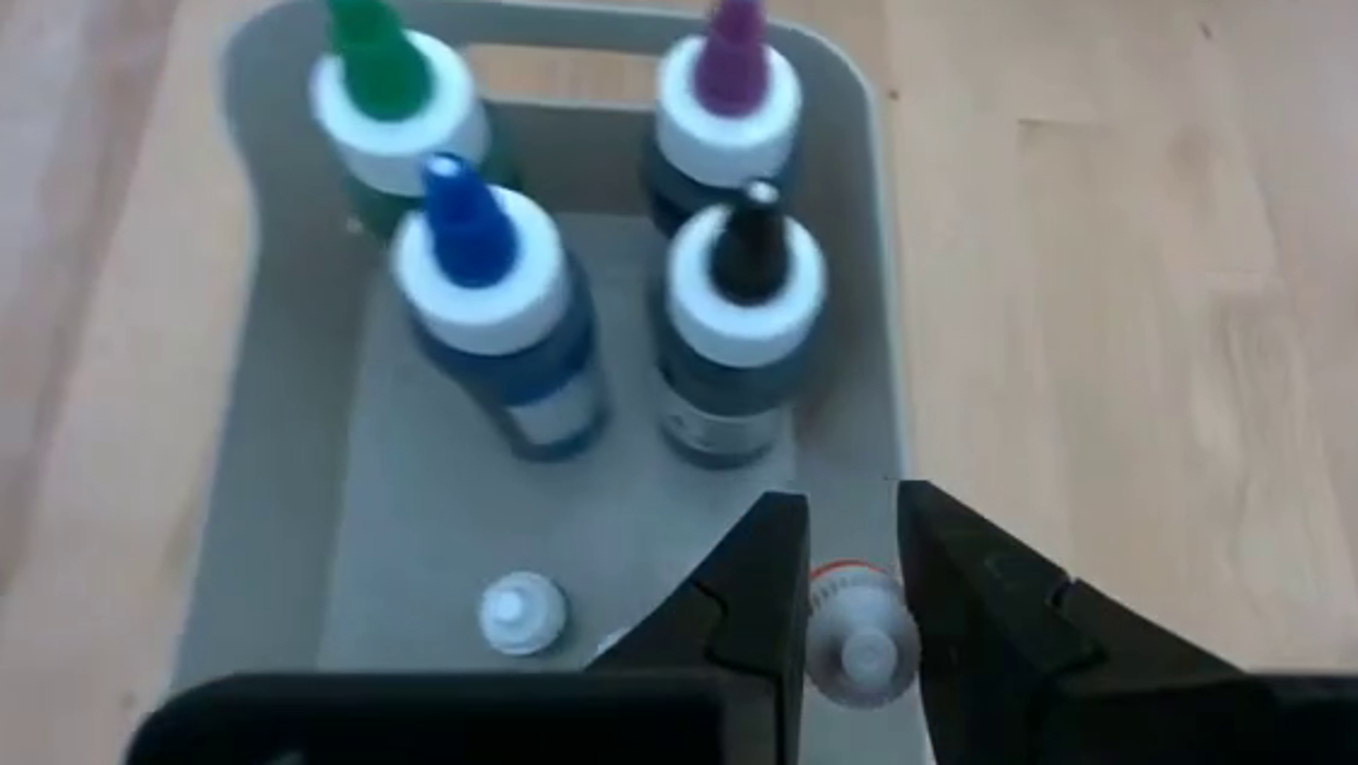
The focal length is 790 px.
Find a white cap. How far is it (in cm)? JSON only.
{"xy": [522, 614], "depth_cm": 18.9}
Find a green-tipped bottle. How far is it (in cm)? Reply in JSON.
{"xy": [399, 109], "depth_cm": 13.4}
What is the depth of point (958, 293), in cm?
25.6
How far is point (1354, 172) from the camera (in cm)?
29.6
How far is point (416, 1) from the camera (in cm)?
16.6
